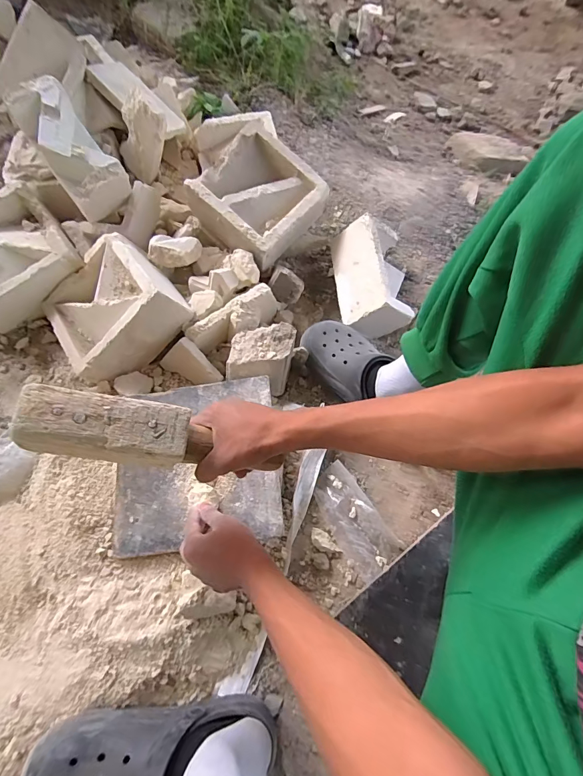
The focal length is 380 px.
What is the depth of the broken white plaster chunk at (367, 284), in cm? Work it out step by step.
Opposite edges: (355, 220), (382, 337)
Actual span ~ 23.8 cm
Apparent span = sqrt((382 - 355)**2 + (337 - 220)**2) = 120 px
Distance from the camera = focal length * actual span / apparent span = 380 * 23.8 / 120 = 75.4 cm
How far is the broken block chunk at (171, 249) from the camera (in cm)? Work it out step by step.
Opposite edges: (147, 250), (201, 253)
Actual span ~ 10.1 cm
Apparent span = sqrt((201 - 147)**2 + (253 - 250)**2) = 54 px
Distance from the camera = focal length * actual span / apparent span = 380 * 10.1 / 54 = 71.1 cm
